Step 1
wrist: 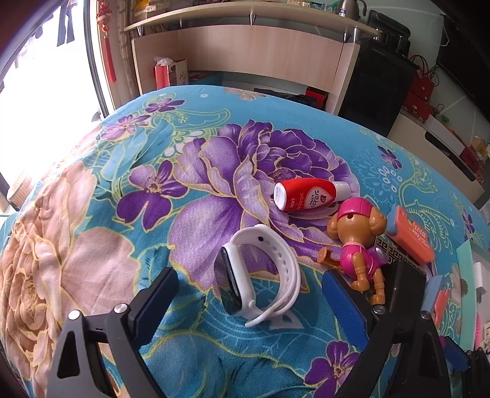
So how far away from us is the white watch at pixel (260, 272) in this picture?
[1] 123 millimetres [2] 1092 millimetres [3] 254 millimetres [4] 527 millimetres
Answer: 1
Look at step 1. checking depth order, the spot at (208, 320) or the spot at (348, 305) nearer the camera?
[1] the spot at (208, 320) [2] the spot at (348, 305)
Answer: 2
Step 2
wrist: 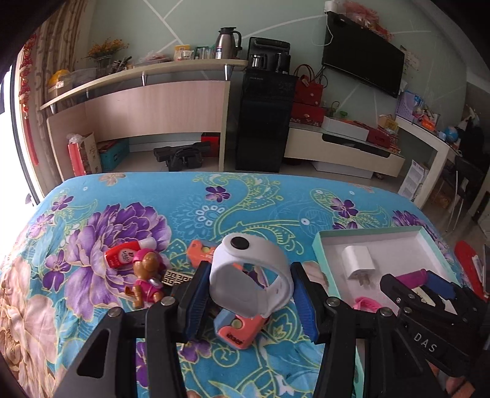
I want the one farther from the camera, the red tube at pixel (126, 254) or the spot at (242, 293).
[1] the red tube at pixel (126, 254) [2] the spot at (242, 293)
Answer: 1
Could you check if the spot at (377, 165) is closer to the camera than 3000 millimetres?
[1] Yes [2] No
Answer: 1
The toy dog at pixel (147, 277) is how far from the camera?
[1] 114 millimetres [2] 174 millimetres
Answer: 2
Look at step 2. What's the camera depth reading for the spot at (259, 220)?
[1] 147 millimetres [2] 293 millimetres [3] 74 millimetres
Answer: 2
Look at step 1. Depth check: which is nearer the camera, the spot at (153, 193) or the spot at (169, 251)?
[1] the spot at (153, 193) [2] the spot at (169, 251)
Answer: 2
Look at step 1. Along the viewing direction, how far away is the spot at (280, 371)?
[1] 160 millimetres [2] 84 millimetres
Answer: 2
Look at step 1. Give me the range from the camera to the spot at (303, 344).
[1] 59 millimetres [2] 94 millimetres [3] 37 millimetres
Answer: 2
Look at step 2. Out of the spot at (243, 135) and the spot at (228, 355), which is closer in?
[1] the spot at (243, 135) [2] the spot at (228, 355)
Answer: 2
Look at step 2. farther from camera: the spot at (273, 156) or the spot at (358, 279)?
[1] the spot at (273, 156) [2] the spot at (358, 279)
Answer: 1
